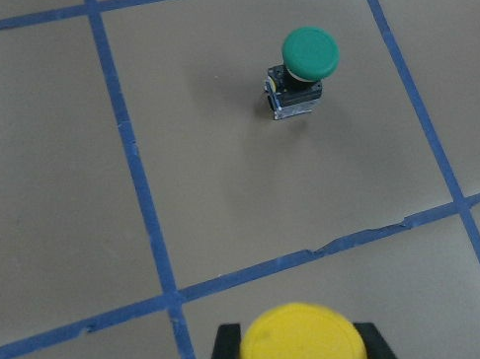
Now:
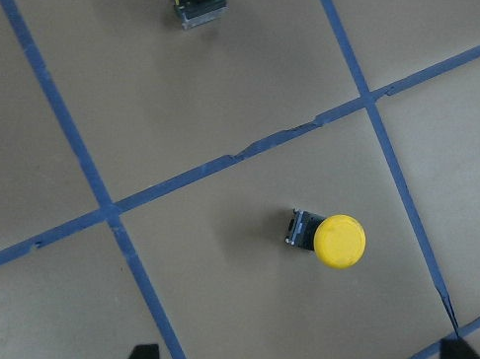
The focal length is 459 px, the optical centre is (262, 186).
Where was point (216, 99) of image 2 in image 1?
[300, 189]
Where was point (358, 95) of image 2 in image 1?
[450, 199]
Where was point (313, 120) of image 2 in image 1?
[401, 222]
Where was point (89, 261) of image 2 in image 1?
[141, 356]
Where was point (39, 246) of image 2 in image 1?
[89, 330]
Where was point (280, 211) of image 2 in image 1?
[359, 321]
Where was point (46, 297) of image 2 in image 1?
out of view
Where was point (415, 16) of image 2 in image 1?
out of view
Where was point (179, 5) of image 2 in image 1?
[275, 92]
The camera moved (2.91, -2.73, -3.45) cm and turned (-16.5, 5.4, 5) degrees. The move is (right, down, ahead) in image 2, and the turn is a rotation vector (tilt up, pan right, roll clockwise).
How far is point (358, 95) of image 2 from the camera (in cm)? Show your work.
In image 1: (450, 199)
Lens distortion: small
Without the rotation = (450, 199) rotated by (16.5, -5.4, -5) degrees = (402, 51)
Parallax in x = 402 − 358 = 44 px
Pixels from centre = 402 − 262 = 140 px
Depth = (focal length × move right − pixels from centre × move ahead) / parallax = (459 × 2.91 − 140 × (-3.45)) / 44 = (1335.69 − (-483)) / 44 = 1818.69 / 44 = 41.3 cm
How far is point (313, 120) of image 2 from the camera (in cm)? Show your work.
In image 1: (401, 222)
Lens distortion: small
Without the rotation = (401, 222) rotated by (16.5, -5.4, -5) degrees = (354, 79)
Parallax in x = 354 − 313 = 41 px
Pixels from centre = 354 − 262 = 92 px
Depth = (focal length × move right − pixels from centre × move ahead) / parallax = (459 × 2.91 − 92 × (-3.45)) / 41 = (1335.69 − (-317.4)) / 41 = 1653.09 / 41 = 40.3 cm
